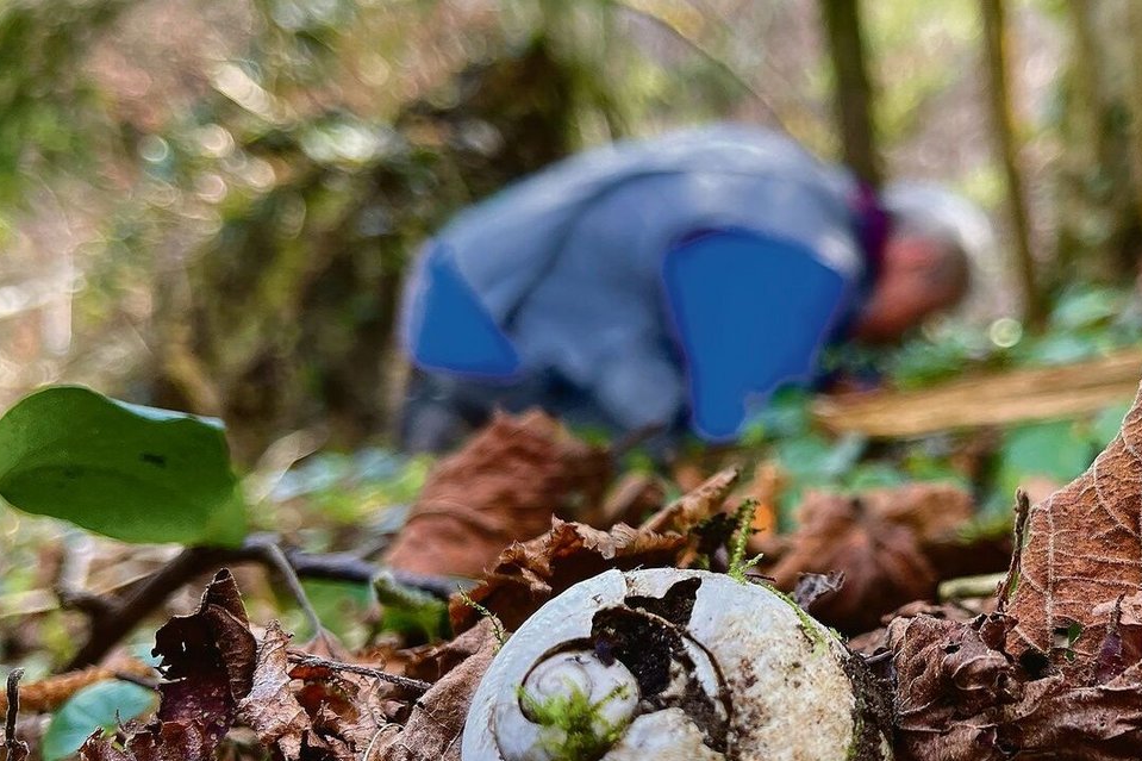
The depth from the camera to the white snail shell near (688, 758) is 11.3 cm.
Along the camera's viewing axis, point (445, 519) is 21.7 cm out.
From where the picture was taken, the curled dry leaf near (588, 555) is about 15.2 cm away.
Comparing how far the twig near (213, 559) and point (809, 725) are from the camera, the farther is the twig near (213, 559).
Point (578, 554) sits 15.1 cm from the camera.
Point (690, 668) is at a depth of 11.7 cm.
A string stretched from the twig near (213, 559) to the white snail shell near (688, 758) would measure 10.6 cm.
